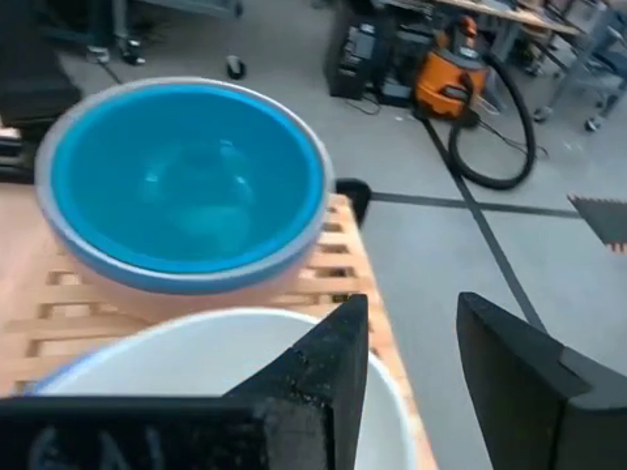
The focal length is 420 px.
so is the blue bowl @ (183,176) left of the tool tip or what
yes

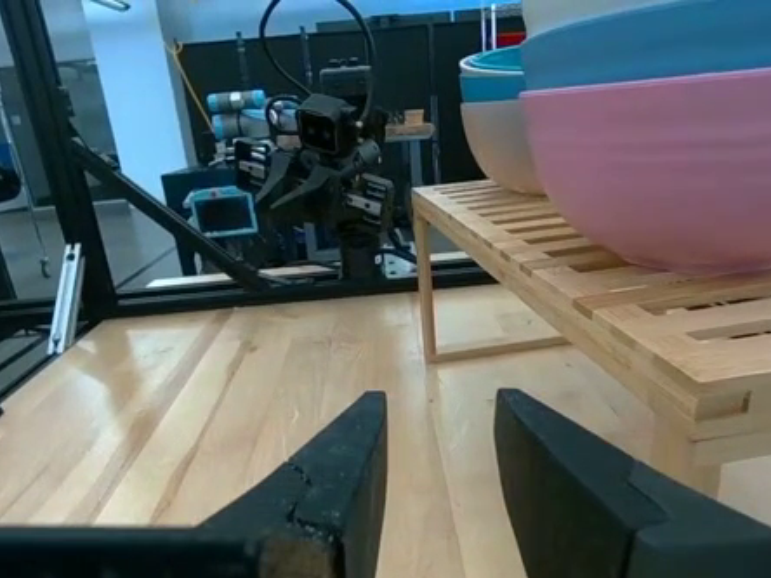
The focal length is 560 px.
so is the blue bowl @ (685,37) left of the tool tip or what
no

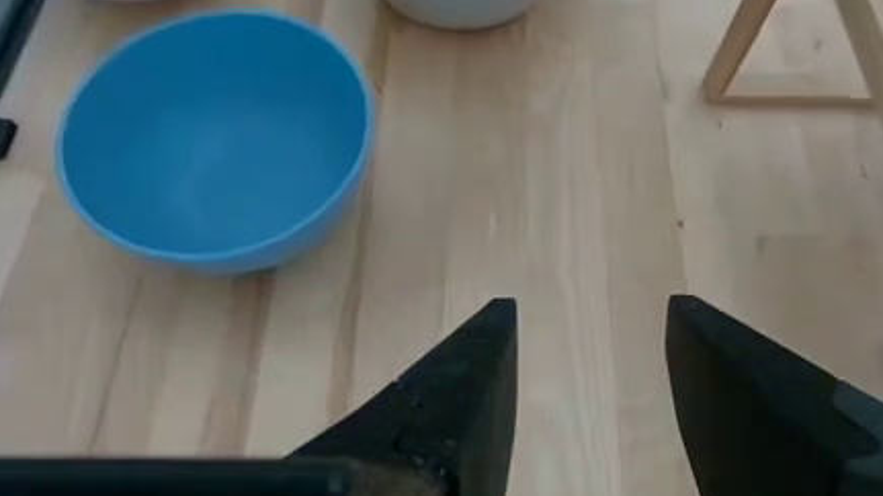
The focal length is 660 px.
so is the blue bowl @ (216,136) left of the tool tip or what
yes

